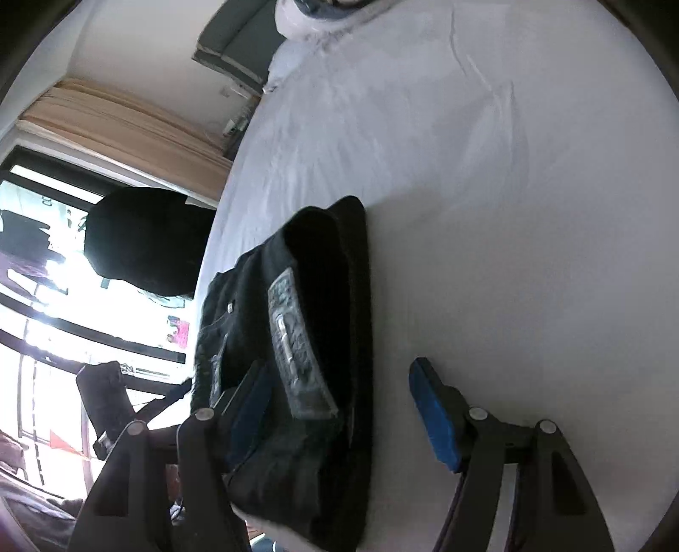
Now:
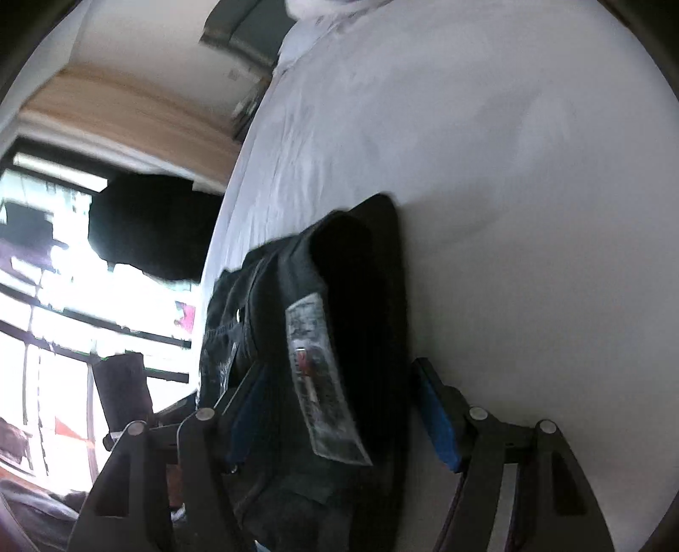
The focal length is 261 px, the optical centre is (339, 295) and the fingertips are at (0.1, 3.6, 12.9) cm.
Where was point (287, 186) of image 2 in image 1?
[275, 197]
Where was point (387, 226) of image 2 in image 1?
[355, 224]
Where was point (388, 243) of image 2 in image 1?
[355, 238]
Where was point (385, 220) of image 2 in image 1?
[354, 218]
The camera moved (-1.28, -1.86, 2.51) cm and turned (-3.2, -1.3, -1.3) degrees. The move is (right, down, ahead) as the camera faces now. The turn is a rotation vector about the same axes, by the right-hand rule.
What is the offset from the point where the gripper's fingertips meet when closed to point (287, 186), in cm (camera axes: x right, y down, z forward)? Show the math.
Same point in image 1: (275, 197)
Lens distortion: small
Without the rotation = (275, 197) rotated by (3.2, 1.3, 1.3) degrees = (282, 179)
Parallax in y = 179 - 186 = -7 px, too small to triangulate
Estimated depth ≈ 31.5 cm
Right of the camera ≈ -6.7 cm
Down from the camera ≈ -14.2 cm
Offset = (right, down, depth) - fingertips = (-6.7, -14.2, 31.5) - (0.1, 3.6, 12.9) = (-6.8, -17.8, 18.6) cm
Between the fingers? no
